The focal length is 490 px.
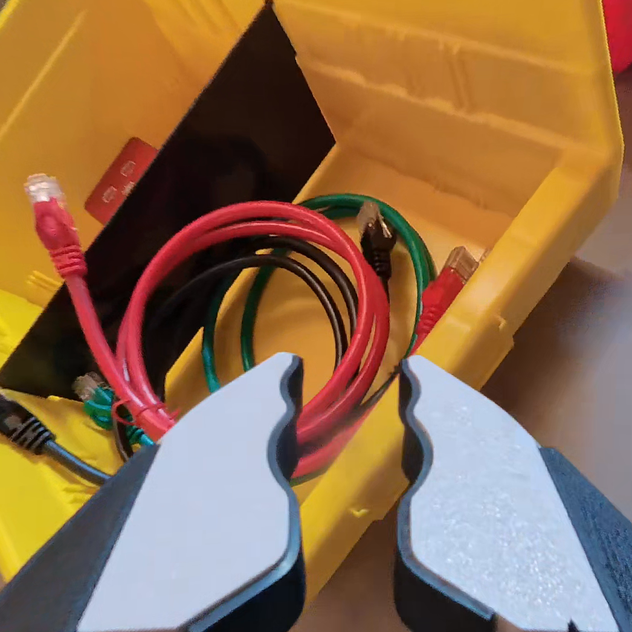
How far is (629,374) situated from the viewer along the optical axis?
16.8cm

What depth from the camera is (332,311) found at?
21.4 cm

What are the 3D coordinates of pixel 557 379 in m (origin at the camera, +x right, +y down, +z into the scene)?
(0.094, 0.026, 0.179)

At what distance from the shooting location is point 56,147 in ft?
1.052

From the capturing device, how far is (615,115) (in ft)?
0.473

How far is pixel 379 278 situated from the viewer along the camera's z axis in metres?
0.199

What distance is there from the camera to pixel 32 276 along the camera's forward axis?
337 millimetres

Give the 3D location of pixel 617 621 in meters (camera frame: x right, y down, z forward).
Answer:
(0.040, 0.040, 0.055)

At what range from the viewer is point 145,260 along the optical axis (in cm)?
23.5

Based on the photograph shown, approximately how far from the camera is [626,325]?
0.176 m

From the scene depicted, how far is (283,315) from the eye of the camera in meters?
0.255

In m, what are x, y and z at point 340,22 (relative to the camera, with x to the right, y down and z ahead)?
(0.011, -0.105, 0.201)
